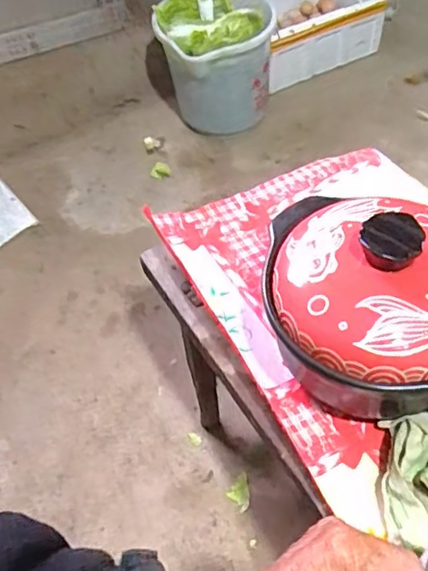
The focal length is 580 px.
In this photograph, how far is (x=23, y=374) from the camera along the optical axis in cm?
104.9

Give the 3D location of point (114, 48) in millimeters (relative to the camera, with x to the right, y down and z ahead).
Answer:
(-238, -590, 1485)

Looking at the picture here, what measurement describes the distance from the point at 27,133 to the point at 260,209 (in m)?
0.808

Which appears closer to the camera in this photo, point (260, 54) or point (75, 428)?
point (75, 428)

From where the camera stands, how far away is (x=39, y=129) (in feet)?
4.620

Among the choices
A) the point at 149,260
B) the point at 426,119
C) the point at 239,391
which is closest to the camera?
the point at 239,391

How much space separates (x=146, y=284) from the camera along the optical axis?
45.16 inches

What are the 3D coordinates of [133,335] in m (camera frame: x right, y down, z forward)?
(-0.141, 0.092, 1.085)

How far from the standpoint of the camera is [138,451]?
93.4 centimetres

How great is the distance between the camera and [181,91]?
132.6 cm

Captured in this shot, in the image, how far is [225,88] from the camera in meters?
1.275

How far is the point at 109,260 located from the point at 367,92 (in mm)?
804

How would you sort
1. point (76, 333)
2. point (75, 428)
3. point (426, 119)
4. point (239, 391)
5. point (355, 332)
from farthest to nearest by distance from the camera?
point (426, 119)
point (76, 333)
point (75, 428)
point (239, 391)
point (355, 332)

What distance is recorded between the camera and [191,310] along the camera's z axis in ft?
2.368

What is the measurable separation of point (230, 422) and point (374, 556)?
638 millimetres

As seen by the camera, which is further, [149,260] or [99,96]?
[99,96]

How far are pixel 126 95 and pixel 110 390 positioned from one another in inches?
31.28

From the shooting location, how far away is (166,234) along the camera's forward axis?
0.757 meters

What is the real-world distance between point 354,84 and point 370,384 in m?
1.181

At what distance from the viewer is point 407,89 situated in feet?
4.835

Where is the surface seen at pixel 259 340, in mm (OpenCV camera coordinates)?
(56, 63, 662)

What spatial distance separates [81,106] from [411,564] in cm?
135.0

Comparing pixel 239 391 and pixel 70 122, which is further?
pixel 70 122
